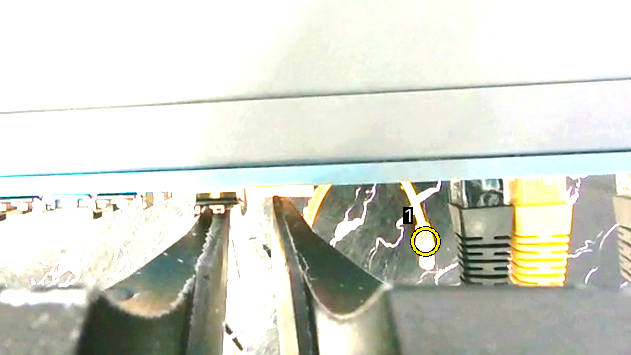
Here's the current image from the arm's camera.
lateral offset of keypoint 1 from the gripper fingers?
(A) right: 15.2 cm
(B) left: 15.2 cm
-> A
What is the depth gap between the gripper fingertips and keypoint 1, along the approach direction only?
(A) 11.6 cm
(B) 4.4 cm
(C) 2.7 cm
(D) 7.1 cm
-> A
